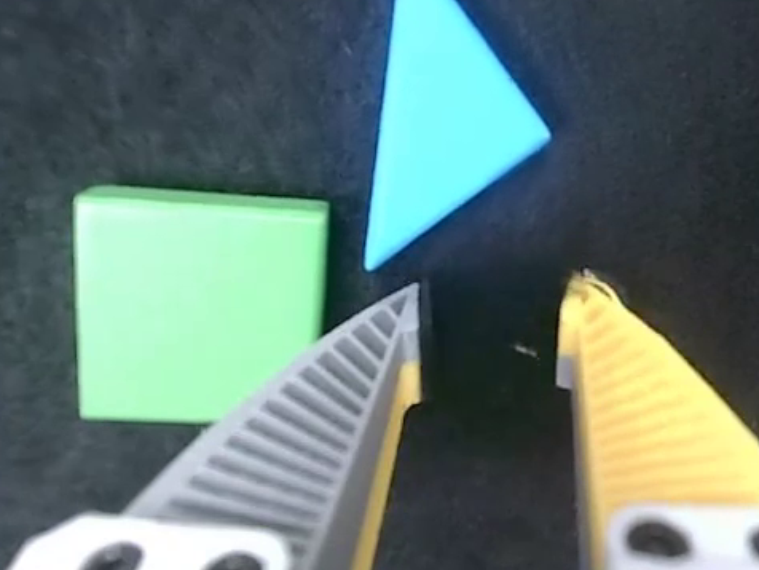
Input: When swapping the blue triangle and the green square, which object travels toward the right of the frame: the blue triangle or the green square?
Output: the green square
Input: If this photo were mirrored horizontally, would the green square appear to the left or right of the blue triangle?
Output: right
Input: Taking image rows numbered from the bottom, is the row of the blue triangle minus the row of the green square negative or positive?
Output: positive
